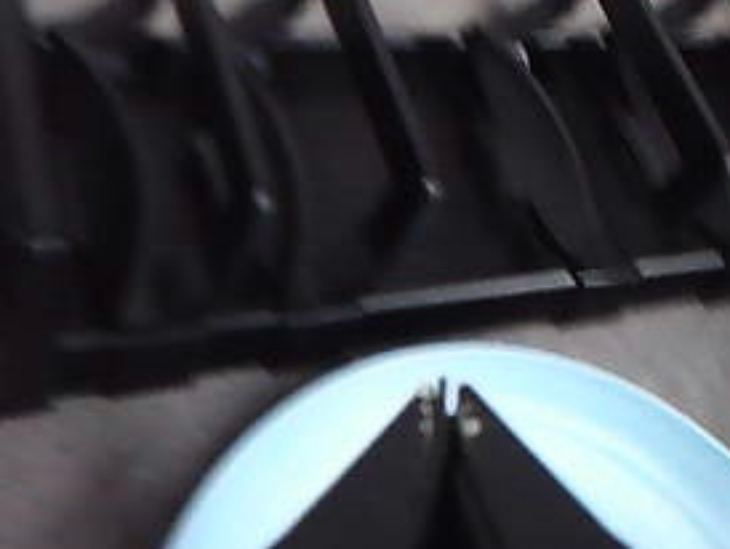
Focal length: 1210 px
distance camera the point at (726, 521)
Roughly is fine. 36 cm.
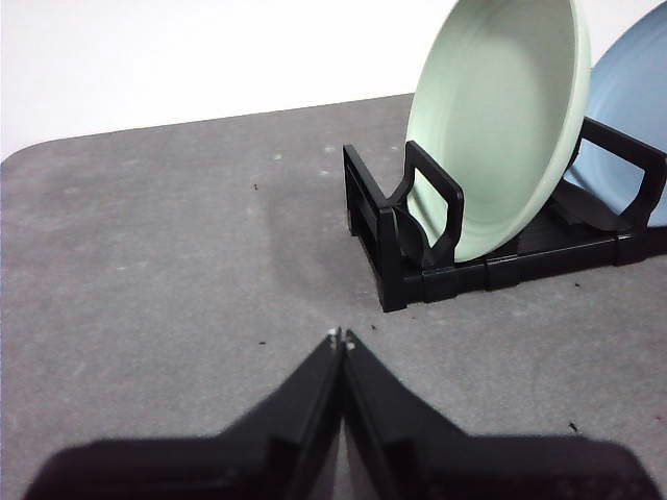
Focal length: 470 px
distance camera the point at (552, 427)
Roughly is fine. 24 cm.
